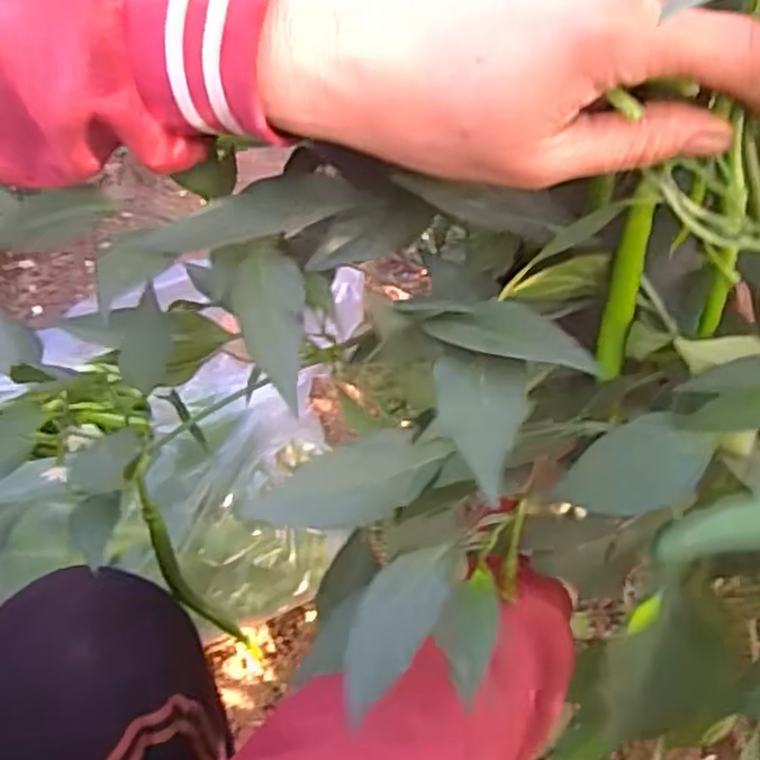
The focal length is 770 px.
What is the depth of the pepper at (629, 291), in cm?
28.0
